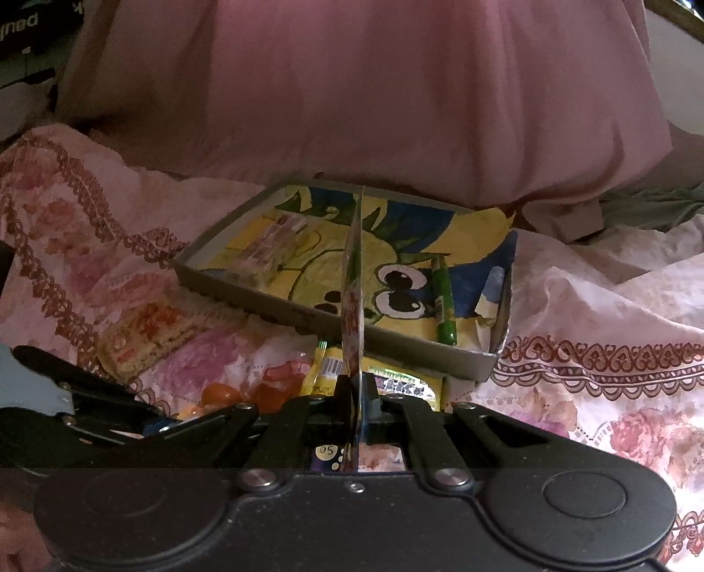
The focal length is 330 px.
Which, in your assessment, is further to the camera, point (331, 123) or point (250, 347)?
point (331, 123)

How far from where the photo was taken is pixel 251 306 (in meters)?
0.32

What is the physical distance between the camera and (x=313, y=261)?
38.1 cm

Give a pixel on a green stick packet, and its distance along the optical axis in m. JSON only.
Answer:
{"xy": [442, 298], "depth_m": 0.305}

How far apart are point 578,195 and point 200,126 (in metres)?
0.79

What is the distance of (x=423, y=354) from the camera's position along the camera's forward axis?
0.846 feet

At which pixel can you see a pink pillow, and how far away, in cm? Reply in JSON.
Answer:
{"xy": [373, 97], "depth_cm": 50.1}

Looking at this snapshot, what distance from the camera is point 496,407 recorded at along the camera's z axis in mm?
241

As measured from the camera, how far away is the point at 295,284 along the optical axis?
351mm

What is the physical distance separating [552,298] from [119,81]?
3.316 ft

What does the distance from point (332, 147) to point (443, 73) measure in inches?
9.85

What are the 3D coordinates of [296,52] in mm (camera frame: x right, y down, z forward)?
(-113, -476, 481)

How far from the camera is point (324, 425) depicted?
0.307 ft

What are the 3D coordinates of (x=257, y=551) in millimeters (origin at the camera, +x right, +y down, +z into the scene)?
(-15, 37, 37)

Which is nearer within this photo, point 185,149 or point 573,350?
point 573,350

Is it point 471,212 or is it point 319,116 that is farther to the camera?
point 319,116

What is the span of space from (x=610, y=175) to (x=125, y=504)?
0.57 metres

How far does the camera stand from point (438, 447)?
0.223 feet

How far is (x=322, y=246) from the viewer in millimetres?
405
